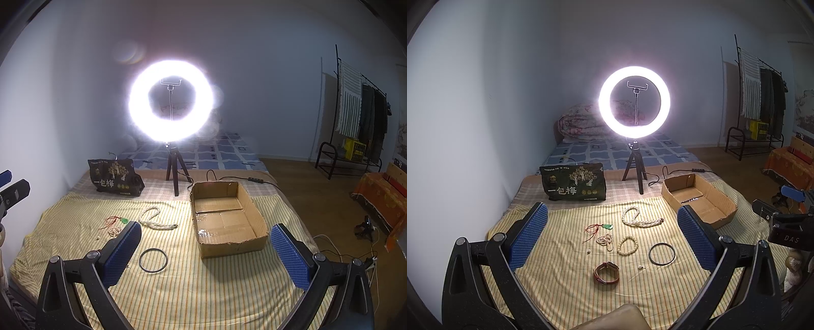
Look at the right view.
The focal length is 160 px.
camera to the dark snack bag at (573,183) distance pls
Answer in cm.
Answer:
Estimated at 55.7 cm.
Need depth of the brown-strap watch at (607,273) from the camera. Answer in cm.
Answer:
Around 30.4 cm.
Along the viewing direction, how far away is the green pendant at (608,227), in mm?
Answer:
I'd estimate 448 mm.
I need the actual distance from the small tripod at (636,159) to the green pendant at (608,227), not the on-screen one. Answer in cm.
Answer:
Looks like 28.2 cm.
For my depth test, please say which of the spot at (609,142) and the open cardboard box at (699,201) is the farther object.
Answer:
That would be the spot at (609,142).
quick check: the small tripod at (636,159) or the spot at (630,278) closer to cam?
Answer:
That's the spot at (630,278).
